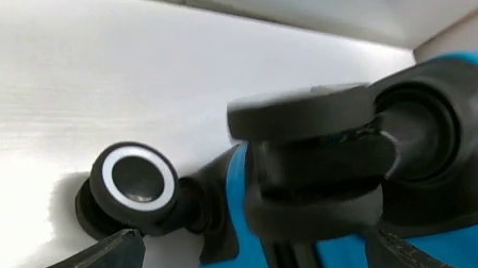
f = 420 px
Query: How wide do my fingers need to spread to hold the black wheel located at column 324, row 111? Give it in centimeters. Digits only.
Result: 1.5
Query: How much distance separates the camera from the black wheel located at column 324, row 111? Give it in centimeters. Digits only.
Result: 13.5
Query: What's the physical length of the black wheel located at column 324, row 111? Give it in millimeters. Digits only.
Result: 51
